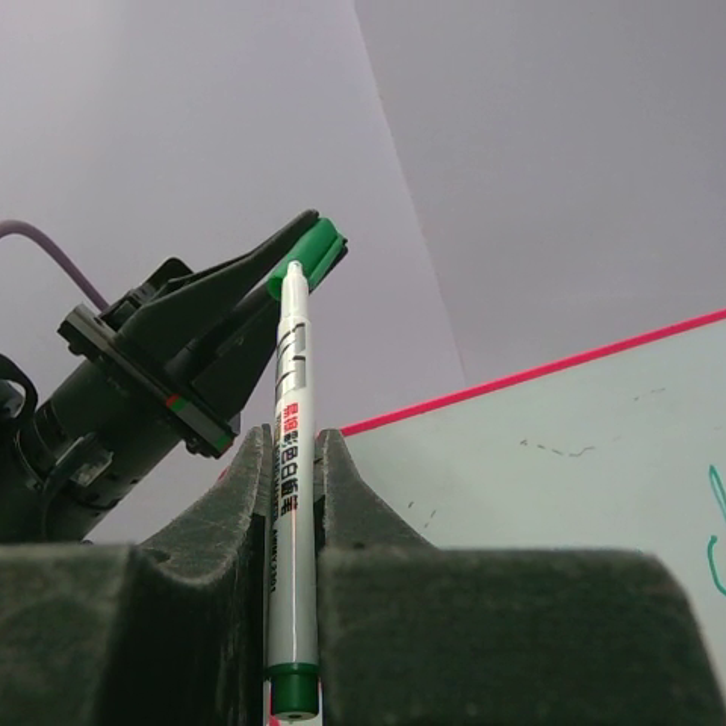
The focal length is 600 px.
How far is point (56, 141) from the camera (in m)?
0.677
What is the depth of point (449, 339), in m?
0.938
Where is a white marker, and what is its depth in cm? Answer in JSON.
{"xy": [291, 578], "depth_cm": 10.0}
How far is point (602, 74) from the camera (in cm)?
57.7
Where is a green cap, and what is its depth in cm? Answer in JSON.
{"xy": [321, 242], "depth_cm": 20.9}
